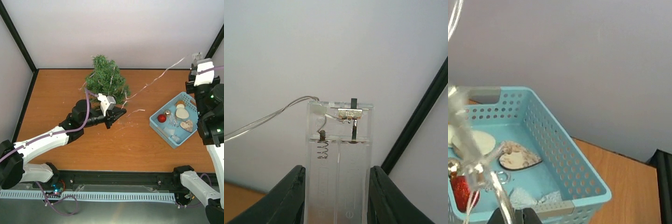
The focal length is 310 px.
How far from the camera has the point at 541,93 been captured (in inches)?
27.99

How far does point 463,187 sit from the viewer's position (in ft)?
1.275

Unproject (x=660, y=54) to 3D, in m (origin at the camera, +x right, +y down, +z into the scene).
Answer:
(0.190, -0.111, 0.625)

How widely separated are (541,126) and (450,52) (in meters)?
0.325

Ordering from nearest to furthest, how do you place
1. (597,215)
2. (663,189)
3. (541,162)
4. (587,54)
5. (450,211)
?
1. (450,211)
2. (597,215)
3. (541,162)
4. (663,189)
5. (587,54)

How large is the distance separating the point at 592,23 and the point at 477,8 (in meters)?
0.253

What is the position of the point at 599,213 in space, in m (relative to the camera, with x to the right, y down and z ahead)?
(0.061, 0.160, 0.492)

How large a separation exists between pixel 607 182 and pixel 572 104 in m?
0.208

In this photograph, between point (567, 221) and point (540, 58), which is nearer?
point (567, 221)

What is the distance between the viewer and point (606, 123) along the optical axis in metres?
0.711

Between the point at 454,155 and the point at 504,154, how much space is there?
86mm

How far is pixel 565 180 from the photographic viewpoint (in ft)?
1.621

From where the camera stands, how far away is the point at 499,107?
1.950 ft

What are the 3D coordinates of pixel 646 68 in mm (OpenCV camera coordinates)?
(169, -87, 642)

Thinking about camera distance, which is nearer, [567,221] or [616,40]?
[567,221]

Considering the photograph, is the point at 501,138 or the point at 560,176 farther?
the point at 501,138

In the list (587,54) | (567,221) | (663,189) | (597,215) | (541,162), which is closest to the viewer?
(567,221)

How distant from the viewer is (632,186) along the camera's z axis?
22.76 inches

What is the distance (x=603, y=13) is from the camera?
61.2cm

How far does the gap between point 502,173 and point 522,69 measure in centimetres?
28.2

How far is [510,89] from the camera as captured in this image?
0.586 m

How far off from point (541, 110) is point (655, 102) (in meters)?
0.250

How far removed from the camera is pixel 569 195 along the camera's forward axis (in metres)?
0.480
